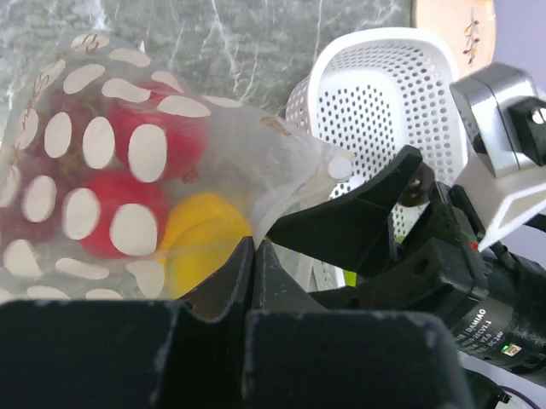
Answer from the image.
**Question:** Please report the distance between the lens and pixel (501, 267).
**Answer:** That's 6.6 inches.

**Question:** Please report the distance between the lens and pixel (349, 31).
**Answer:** That's 17.0 inches.

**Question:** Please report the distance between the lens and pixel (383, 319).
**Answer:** That's 1.3 inches.

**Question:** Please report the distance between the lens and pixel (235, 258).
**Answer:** That's 4.5 inches.

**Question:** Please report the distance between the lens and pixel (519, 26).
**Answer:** That's 23.1 inches.

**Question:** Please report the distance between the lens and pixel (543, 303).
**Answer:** That's 6.3 inches.

